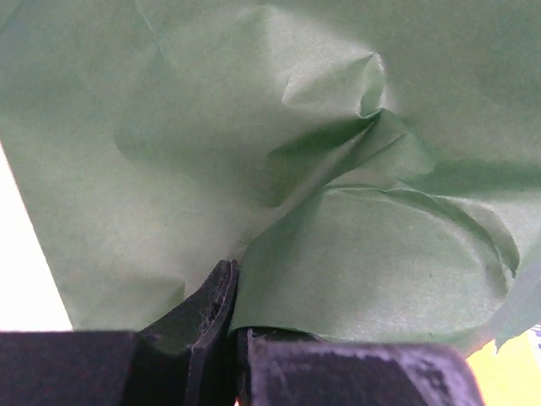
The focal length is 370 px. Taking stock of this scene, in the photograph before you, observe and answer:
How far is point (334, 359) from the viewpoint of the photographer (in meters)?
0.033

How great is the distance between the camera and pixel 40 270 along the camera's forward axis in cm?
28.0

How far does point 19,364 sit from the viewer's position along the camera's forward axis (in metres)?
0.032

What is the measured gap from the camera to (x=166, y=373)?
0.147 ft

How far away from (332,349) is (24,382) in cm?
2.8

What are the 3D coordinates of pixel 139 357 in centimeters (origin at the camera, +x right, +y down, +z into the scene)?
(-1.4, 1.6, 3.8)

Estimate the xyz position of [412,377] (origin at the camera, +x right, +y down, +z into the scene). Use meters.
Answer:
(0.013, 0.016, 0.033)

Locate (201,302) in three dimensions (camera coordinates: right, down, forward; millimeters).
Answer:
(-19, 27, 96)

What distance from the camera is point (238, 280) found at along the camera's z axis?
118 millimetres

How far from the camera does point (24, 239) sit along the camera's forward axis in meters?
0.274

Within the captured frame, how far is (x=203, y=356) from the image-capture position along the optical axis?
0.196 feet

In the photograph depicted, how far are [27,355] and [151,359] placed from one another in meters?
0.013

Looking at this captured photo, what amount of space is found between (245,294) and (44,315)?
262 millimetres

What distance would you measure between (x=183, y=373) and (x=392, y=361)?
2.7 cm

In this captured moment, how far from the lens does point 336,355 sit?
0.034 metres

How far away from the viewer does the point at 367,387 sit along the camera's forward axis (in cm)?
3.2
